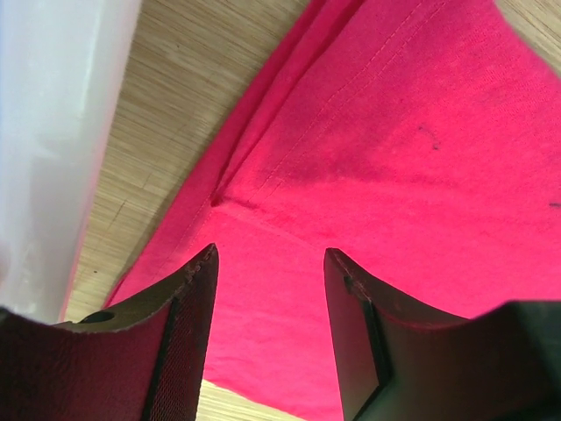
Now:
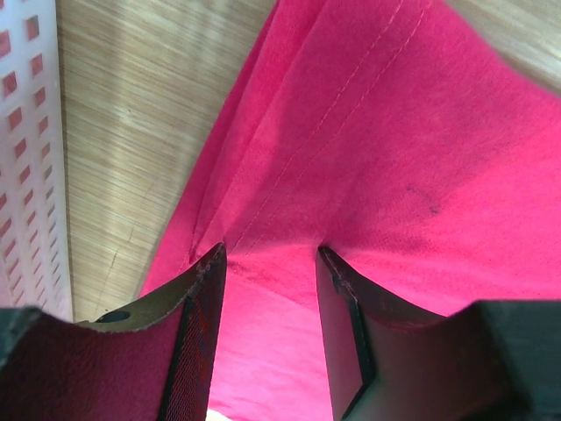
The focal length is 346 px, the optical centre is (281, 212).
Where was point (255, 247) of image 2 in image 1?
[278, 187]
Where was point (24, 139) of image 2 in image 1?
moved
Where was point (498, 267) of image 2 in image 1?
[474, 196]
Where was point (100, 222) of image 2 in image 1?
[114, 167]
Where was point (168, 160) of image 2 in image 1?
[207, 99]
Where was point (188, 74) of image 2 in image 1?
[247, 14]
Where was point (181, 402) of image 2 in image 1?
on the gripper
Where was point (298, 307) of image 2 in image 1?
[305, 248]
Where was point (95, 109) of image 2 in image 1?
[139, 42]
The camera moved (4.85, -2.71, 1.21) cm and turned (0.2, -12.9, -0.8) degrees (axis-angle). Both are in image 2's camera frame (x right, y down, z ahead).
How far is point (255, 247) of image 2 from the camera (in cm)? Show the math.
Same point in image 1: (278, 187)
Lens distortion: small
With the camera's turn undone = (278, 187) rotated by (-0.2, 12.9, 0.8) degrees = (357, 188)
Shift in x = 357 − 255 = 102 px
Pixels from centre = 357 − 281 = 76 px
Depth = (focal length × move right − pixels from centre × move ahead) ÷ shift = (346 × 4.85 − 76 × 1.21) ÷ 102 = (1678.1 − 91.96) ÷ 102 = 1586.14 ÷ 102 = 15.6 cm
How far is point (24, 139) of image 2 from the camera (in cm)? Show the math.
Same point in image 1: it moved, so can't triangulate
Estimated depth ≈ 10.6 cm
